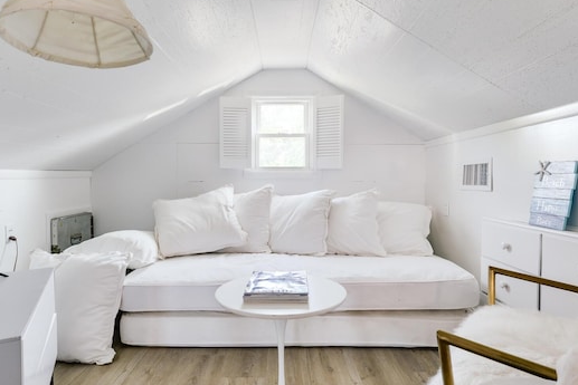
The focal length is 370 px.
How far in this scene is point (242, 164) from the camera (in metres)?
3.46

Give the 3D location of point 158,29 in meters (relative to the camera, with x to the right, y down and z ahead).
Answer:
(-0.62, -0.78, 1.74)

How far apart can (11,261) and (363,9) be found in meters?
2.59

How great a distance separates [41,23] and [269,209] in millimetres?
2324

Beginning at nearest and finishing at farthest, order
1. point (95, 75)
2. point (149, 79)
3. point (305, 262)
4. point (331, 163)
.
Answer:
1. point (95, 75)
2. point (149, 79)
3. point (305, 262)
4. point (331, 163)

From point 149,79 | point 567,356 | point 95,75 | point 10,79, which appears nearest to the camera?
point 567,356

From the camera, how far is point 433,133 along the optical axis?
3181mm

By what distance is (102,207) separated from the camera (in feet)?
11.4

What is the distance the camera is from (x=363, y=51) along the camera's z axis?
2.33 m

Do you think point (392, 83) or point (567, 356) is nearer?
point (567, 356)

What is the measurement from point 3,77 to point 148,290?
4.57 feet

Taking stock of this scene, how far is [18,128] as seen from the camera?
193 cm

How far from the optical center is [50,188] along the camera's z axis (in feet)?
9.24

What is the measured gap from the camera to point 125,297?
2.30m

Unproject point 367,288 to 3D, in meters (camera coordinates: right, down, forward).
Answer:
(0.49, 0.60, 2.37)

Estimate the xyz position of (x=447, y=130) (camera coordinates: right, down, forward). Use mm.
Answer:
(1234, -490, 2947)

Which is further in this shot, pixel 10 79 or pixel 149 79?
pixel 149 79

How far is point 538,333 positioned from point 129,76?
2.23 m

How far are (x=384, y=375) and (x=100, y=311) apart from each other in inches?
64.9

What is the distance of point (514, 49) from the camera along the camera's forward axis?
1.59 metres

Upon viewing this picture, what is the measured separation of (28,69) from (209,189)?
2.07m

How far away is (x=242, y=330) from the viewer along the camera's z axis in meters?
2.37

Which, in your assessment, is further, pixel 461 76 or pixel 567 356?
pixel 461 76
